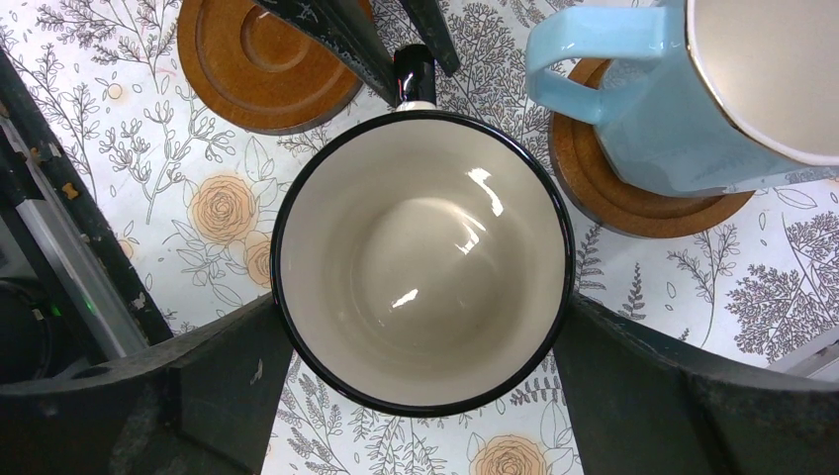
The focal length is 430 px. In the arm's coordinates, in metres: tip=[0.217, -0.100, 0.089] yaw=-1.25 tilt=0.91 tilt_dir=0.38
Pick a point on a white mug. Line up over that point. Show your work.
White mug: pixel (423, 242)
Where the gripper would land: (421, 294)
Offset right in the picture: about 0.002 m
Offset up in the picture: about 0.017 m
Picture right, in the arm's axes = (cos(yaw), sin(yaw)) = (cos(-1.25), sin(-1.25)) = (0.315, -0.949)
Picture up, in the arm's axes = (-sin(yaw), cos(yaw)) = (0.949, 0.315)
Move = offset right * picture right + offset up * picture up = 0.002 * (0.315, -0.949) + 0.017 * (0.949, 0.315) = (0.017, 0.003) m
Goal = tip + move = (0.217, -0.100) + (0.017, 0.003) = (0.234, -0.097) m
Length of the move = sqrt(0.017^2 + 0.003^2) = 0.017 m
Lined up to begin with (within 0.02 m)? 0.017 < 0.02, so yes
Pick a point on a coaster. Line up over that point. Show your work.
Coaster: pixel (642, 213)
Where the gripper would land: (421, 294)
Offset right in the picture: about 0.106 m
Offset up in the picture: about 0.034 m
Picture right, in the arm's axes = (cos(yaw), sin(yaw)) = (cos(-1.25), sin(-1.25)) = (0.315, -0.949)
Picture up, in the arm's axes = (-sin(yaw), cos(yaw)) = (0.949, 0.315)
Move = offset right * picture right + offset up * picture up = 0.106 * (0.315, -0.949) + 0.034 * (0.949, 0.315) = (0.066, -0.090) m
Goal = tip + move = (0.217, -0.100) + (0.066, -0.090) = (0.283, -0.190) m
Length of the move = sqrt(0.066^2 + (-0.090)^2) = 0.112 m
Lined up to begin with (within 0.02 m)? 0.112 >= 0.02, so no
